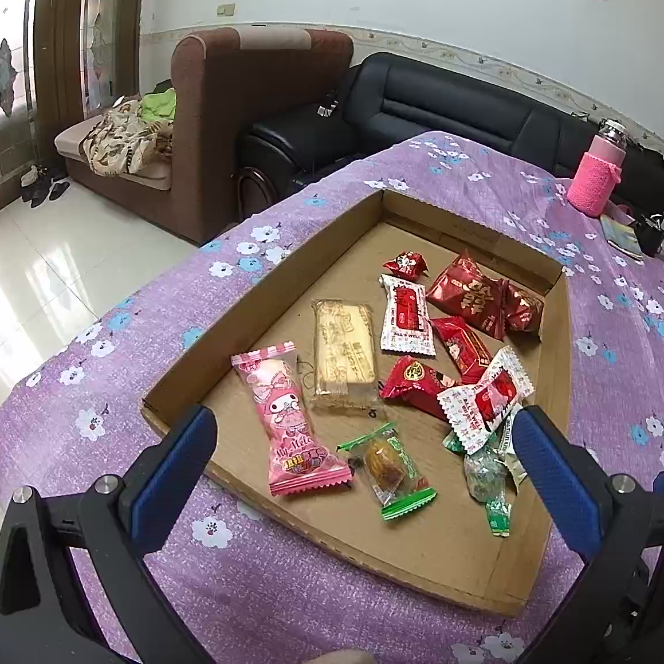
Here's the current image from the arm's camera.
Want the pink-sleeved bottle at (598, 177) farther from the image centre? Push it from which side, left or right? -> left
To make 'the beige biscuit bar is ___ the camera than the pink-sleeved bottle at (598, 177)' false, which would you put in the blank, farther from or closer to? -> farther from
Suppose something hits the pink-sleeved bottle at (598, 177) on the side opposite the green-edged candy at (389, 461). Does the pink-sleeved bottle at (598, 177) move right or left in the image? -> left
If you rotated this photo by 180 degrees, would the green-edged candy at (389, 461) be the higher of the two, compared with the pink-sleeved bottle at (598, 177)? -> yes
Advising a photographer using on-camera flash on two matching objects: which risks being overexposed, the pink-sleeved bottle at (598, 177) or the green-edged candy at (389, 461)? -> the green-edged candy
